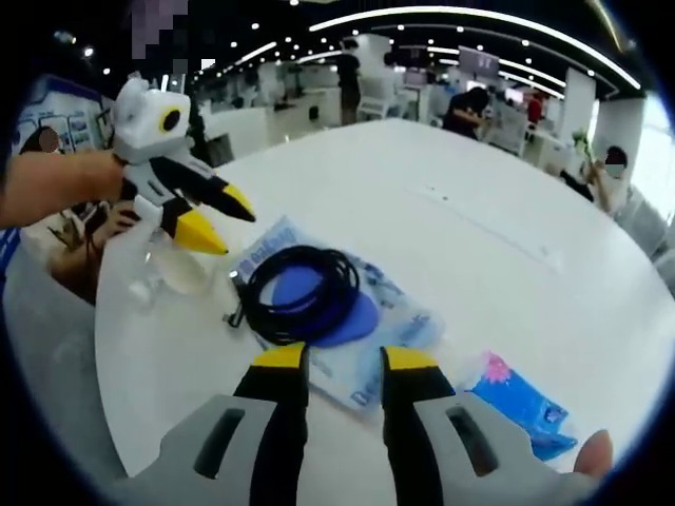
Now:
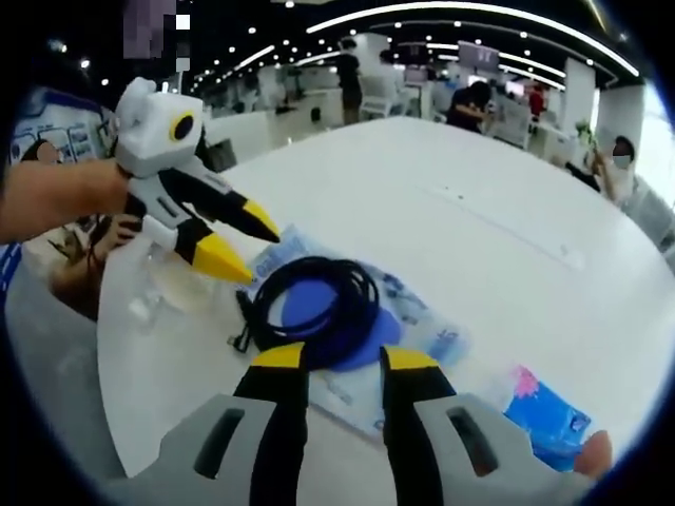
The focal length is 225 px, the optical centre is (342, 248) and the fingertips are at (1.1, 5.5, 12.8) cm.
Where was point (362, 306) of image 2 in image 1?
[344, 290]
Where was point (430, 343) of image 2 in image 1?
[405, 326]
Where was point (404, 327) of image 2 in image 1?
[381, 310]
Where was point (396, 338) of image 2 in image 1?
[374, 321]
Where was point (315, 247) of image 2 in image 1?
[305, 238]
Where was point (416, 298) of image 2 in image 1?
[393, 286]
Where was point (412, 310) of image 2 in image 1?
[390, 296]
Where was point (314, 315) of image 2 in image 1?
[302, 296]
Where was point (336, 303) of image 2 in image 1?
[322, 286]
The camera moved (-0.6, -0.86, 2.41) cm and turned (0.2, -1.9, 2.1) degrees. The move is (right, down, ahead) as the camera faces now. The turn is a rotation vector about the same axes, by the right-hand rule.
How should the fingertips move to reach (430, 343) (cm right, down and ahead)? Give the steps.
Same point in image 1: (405, 326)
Lens distortion: too large to triangulate
Estimated depth ≈ 14.8 cm
Right of the camera ≈ 6.6 cm
Down from the camera ≈ 7.1 cm
From the fingertips = (right, down, depth) - fingertips = (6.6, 7.1, 14.8) - (1.1, 5.5, 12.8) = (5.5, 1.6, 2.0) cm
Would the fingertips close on that exact spot? no
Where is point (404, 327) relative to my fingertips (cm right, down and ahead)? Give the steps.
Same point in image 1: (381, 310)
Lens distortion: too large to triangulate
Estimated depth ≈ 16.8 cm
Right of the camera ≈ 5.0 cm
Down from the camera ≈ 6.3 cm
From the fingertips = (right, down, depth) - fingertips = (5.0, 6.3, 16.8) - (1.1, 5.5, 12.8) = (3.9, 0.8, 4.0) cm
Would the fingertips close on that exact spot? no
